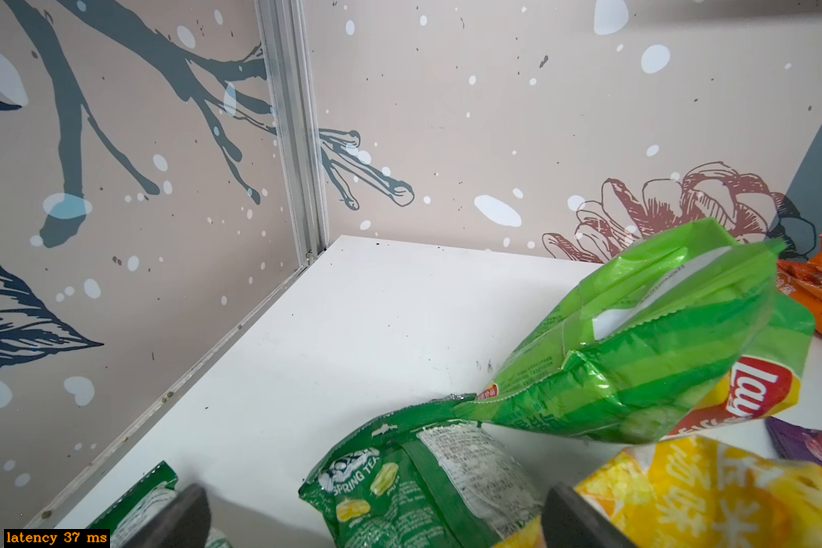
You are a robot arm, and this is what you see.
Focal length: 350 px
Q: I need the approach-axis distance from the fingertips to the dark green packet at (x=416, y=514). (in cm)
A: 3.9 cm
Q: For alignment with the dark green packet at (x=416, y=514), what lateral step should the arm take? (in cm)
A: 2.1 cm right
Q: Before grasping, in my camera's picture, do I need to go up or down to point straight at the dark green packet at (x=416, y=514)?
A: Down
